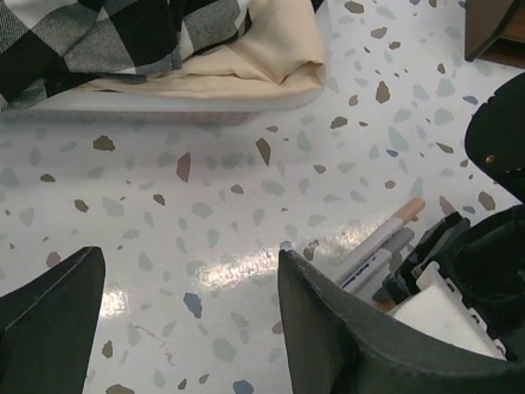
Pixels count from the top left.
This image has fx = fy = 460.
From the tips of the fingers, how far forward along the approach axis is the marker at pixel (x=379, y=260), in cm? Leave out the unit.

13.1

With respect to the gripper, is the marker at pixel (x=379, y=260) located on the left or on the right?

right

